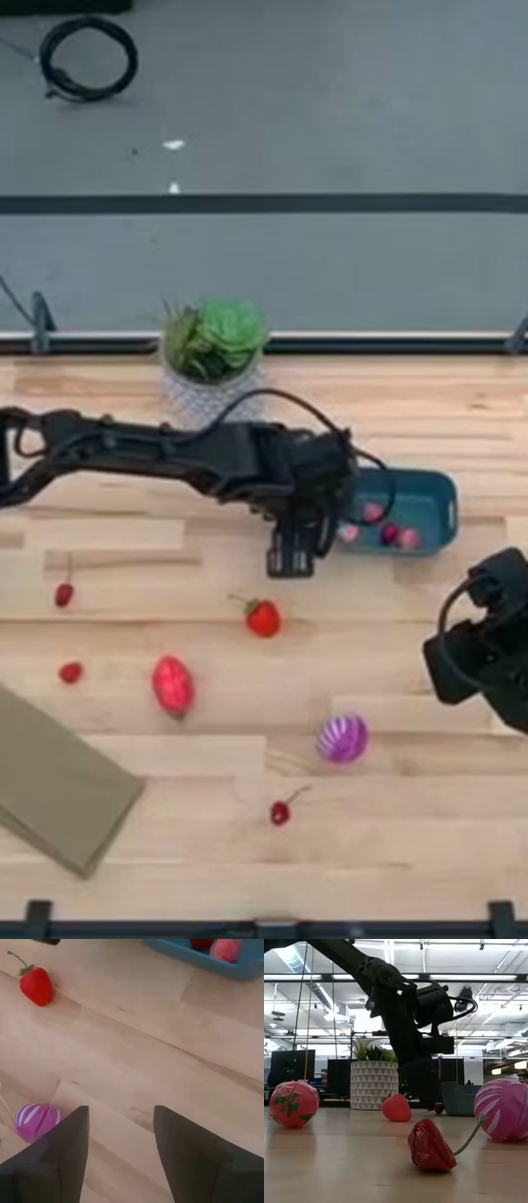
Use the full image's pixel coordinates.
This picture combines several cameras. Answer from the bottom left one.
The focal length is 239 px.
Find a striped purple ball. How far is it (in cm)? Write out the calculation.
Pixel: (37, 1119)
Endpoints: (17, 1132), (54, 1105)
Size in pixels = √((54 − 17)² + (1132 − 1105)²) = 46 px
True size ≈ 4.8 cm
Distance = focal length × true size / size in pixels = 239 × 4.8 / 46 = 24.9 cm
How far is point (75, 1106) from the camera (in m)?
0.282
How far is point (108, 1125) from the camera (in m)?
0.266
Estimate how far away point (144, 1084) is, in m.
0.256
